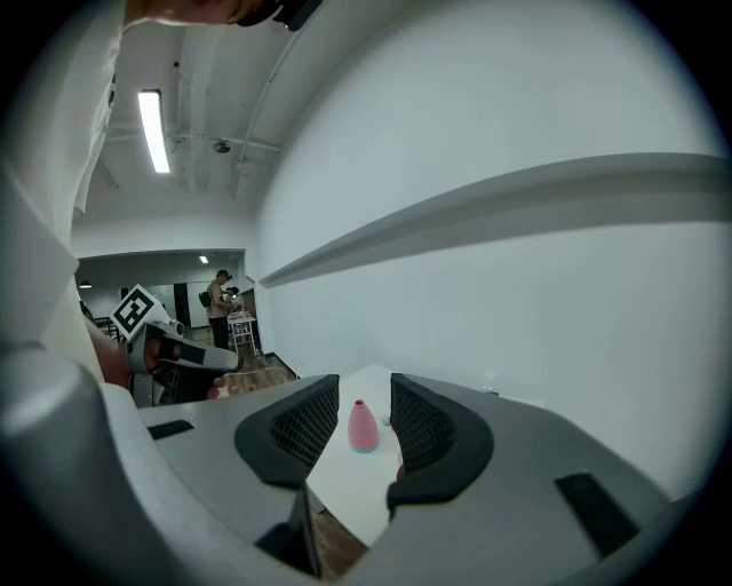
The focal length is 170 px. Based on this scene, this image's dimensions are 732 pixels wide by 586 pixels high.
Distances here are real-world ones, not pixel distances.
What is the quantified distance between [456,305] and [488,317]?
13.3cm

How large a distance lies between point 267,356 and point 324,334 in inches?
95.69

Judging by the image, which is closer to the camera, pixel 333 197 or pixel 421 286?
pixel 421 286

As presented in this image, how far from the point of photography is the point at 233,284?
4.527m

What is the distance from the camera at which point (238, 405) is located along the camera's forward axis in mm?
60

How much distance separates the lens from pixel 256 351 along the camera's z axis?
3267mm

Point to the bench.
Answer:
(342,474)

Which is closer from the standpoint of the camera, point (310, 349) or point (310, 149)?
point (310, 149)

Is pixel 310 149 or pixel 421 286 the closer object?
pixel 421 286

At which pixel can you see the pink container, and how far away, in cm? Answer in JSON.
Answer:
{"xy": [363, 426], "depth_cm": 37.6}

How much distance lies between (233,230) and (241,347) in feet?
8.727

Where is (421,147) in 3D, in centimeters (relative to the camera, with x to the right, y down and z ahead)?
(21.9, -55.2, 52.4)

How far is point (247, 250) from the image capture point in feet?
9.774

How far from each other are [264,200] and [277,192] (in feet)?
2.512

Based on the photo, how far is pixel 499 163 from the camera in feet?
1.157

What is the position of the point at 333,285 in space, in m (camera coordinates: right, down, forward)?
(-0.231, -0.056, 1.305)

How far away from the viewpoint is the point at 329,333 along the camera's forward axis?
1395 millimetres

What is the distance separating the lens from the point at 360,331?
3.607 ft

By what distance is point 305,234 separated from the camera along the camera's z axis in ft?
4.096
